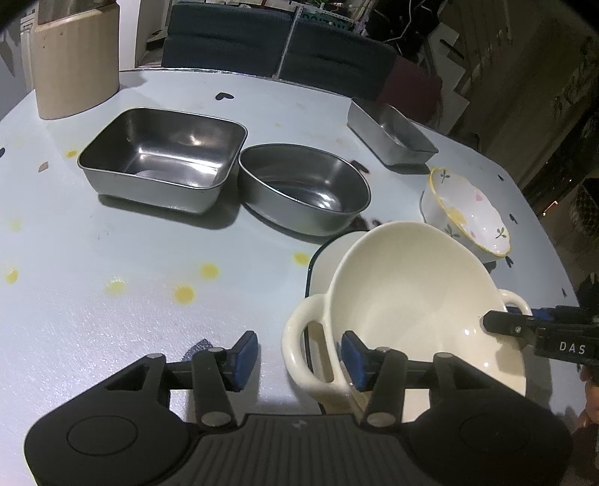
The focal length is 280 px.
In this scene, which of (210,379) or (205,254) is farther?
(205,254)

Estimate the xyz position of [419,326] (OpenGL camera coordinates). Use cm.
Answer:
(10.0, -4.4, -21.5)

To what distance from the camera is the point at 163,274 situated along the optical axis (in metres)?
0.177

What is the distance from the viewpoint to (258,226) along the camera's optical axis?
223mm

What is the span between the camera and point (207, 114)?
0.291m

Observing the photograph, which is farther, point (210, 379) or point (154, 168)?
point (154, 168)

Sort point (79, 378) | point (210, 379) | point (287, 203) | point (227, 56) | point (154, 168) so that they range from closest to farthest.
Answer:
1. point (210, 379)
2. point (79, 378)
3. point (287, 203)
4. point (154, 168)
5. point (227, 56)

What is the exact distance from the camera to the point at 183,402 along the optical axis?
139 millimetres

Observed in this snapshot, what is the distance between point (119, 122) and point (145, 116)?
0.026m

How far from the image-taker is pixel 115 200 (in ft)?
0.633

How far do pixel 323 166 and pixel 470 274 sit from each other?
164mm

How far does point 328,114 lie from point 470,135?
98.03 inches

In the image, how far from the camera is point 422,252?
21.3 cm

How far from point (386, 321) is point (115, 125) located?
28.6 centimetres

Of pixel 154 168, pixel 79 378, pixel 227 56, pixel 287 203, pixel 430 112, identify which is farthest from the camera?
pixel 430 112

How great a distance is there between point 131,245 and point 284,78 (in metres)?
0.785

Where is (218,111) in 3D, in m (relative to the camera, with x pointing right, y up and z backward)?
(-0.100, 0.203, -0.300)

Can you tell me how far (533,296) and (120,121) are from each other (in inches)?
22.46

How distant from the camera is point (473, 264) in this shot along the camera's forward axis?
8.35 inches

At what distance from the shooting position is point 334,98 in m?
0.422

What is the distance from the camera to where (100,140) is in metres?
0.171

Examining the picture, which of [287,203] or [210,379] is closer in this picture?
[210,379]

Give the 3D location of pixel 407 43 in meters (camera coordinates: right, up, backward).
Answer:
(0.690, 1.461, -1.227)
